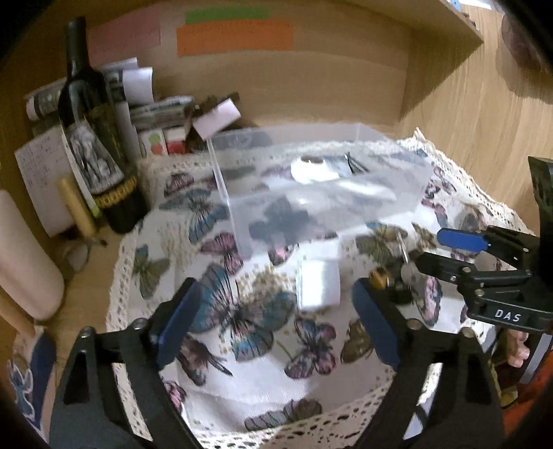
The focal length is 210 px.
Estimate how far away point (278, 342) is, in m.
0.14
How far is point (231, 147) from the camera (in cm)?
29.1
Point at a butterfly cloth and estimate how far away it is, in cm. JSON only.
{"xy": [242, 311], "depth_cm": 16.2}
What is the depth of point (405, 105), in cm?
41.6
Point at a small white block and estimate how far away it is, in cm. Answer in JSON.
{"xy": [319, 285], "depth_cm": 14.8}
